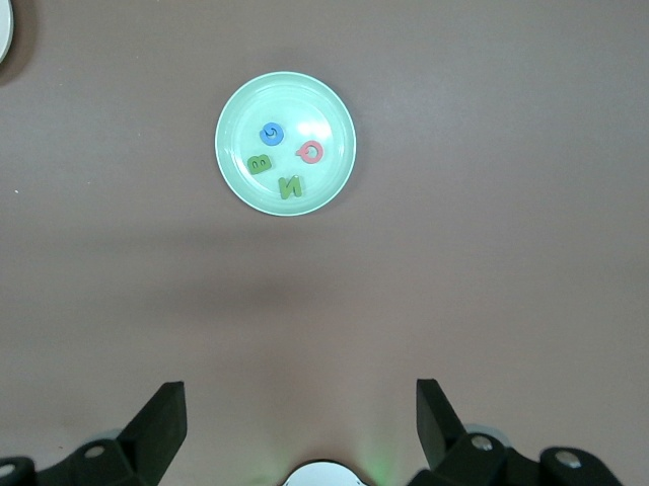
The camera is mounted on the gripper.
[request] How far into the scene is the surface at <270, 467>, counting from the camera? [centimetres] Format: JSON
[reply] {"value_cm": 68}
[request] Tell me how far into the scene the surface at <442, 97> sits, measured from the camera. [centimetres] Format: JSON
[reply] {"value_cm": 56}
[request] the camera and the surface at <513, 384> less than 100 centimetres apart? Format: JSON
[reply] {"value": true}
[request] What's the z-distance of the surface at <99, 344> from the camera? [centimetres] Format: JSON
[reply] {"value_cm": 64}
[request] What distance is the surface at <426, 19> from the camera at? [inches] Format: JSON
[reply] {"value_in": 21}
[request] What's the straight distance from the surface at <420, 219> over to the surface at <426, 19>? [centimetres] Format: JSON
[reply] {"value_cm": 28}
